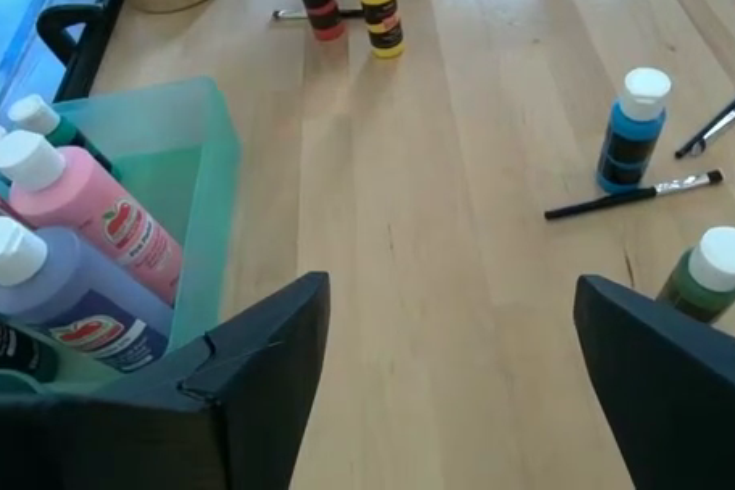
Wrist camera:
Horizontal centring check: should the purple bottle near column 60, row 289 move left or right, with the camera held still? Return JSON.

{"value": "right"}

so is the pale pink bottle near column 66, row 194 more than 0.2 meters from the fingertips in a straight line or what? Return JSON.

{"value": true}

Does the purple bottle near column 60, row 289 need to move down or up in the image so that it reaches the pale pink bottle near column 66, row 194? Return JSON.

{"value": "up"}

